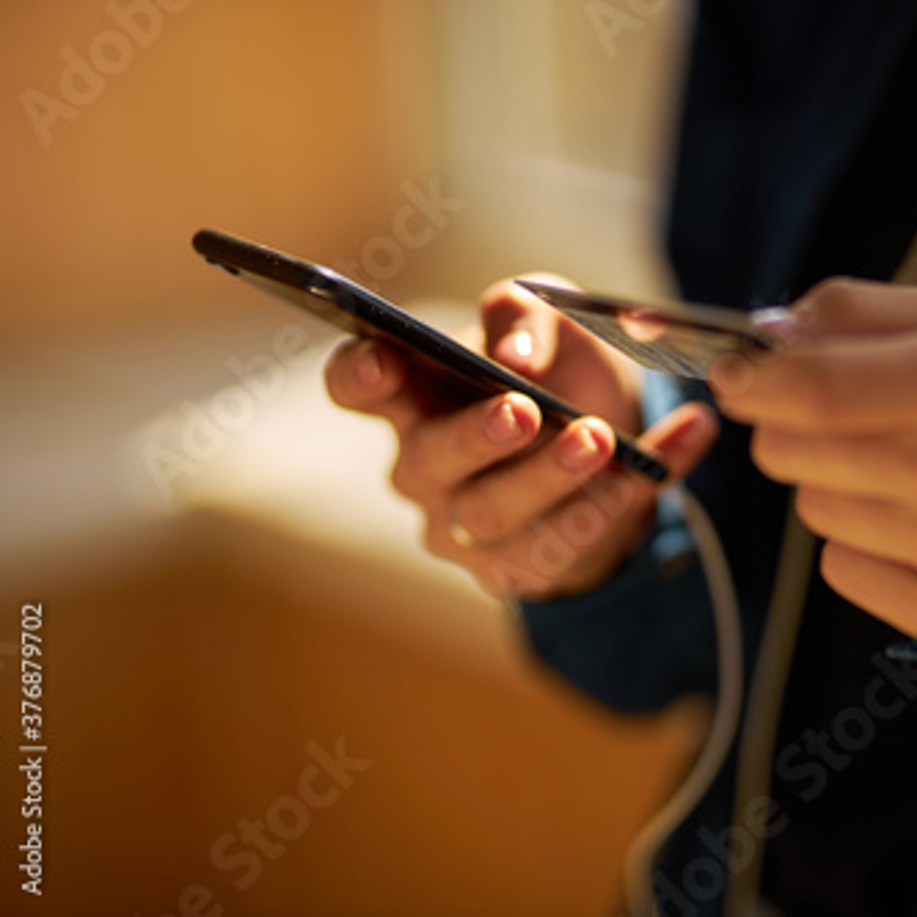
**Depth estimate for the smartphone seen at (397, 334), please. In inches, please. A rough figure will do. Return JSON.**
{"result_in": 20}

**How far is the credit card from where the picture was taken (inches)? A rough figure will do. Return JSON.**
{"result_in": 17}

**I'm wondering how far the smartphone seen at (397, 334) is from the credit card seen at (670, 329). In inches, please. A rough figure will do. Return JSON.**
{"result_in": 4}

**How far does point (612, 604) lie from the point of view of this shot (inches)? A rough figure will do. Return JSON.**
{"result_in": 28}

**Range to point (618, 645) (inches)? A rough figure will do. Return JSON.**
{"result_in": 29}

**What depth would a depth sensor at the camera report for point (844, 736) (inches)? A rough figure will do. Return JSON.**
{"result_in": 27}

